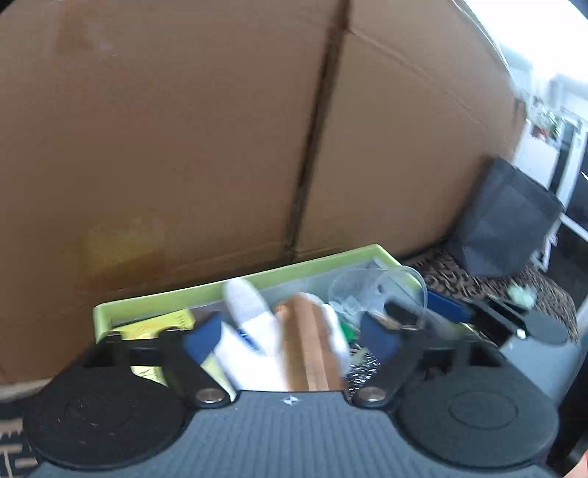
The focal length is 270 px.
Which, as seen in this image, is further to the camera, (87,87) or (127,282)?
(127,282)

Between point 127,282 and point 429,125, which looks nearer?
point 127,282

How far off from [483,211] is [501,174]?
0.10m

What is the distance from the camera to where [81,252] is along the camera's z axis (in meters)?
0.19

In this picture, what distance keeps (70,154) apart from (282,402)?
220 millimetres

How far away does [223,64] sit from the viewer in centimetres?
18.6

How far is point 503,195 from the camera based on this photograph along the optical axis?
1.380ft

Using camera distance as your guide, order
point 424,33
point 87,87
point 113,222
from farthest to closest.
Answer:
point 424,33 > point 113,222 > point 87,87

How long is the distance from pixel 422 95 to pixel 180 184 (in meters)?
0.37

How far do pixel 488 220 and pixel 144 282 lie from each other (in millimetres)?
605

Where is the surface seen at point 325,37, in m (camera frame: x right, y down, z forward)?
(0.034, -0.218, 0.216)

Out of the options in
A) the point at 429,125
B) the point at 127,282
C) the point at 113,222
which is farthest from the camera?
the point at 429,125

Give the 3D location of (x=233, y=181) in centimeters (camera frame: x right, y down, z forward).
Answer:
(-5.8, -6.6, 25.8)

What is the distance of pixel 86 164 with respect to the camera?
0.16m

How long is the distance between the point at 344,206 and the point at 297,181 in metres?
0.10

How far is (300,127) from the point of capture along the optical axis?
0.27 meters

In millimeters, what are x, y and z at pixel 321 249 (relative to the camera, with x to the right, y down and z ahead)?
(43, 2, 393)

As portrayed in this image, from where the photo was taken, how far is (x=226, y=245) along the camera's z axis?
0.29 m

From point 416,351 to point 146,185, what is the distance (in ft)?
0.75

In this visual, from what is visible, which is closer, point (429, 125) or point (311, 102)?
point (311, 102)

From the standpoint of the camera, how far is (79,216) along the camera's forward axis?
176 millimetres

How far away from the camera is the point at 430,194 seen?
1.624 ft

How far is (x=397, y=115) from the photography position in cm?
33.3
